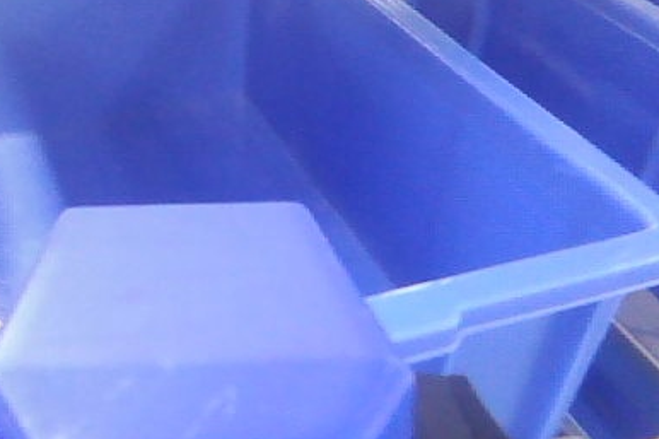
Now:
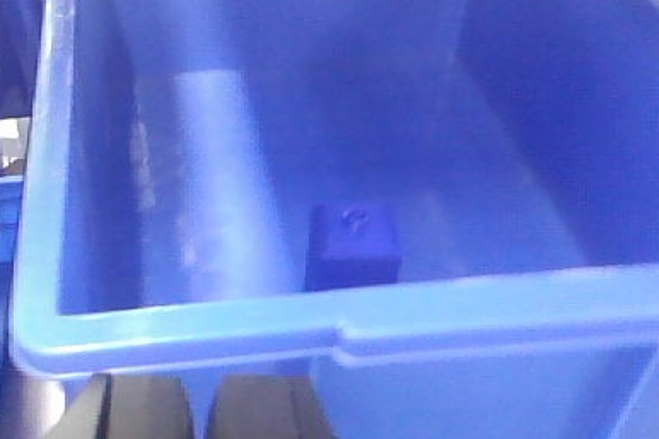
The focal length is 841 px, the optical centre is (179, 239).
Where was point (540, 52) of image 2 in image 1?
[316, 86]
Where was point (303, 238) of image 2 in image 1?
hidden
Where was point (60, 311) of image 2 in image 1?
out of view
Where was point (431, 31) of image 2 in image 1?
[217, 76]
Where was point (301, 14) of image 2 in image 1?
[89, 71]
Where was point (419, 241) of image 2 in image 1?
hidden
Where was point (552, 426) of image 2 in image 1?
out of view
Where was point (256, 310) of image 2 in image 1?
hidden
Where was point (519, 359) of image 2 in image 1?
hidden
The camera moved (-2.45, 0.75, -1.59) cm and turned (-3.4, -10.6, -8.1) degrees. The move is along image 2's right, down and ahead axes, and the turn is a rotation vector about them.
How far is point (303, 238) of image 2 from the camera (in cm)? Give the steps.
Match in image 1: hidden, so can't triangulate
Estimated depth ≈ 57.9 cm
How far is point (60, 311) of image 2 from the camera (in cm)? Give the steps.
Match in image 1: out of view, so can't triangulate
Estimated depth ≈ 31.4 cm
